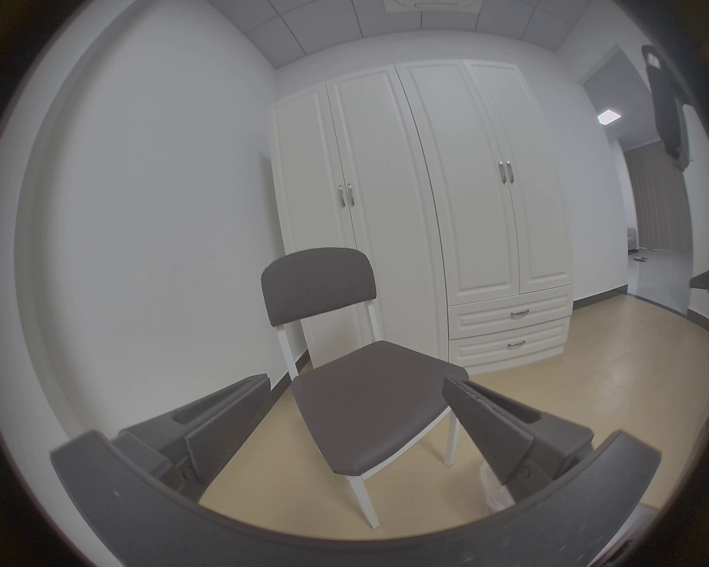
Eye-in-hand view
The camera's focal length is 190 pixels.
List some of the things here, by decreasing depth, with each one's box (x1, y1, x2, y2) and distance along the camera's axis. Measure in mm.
white wardrobe: [270, 60, 573, 375]; 762 mm
brown chair: [261, 248, 468, 529]; 373 mm

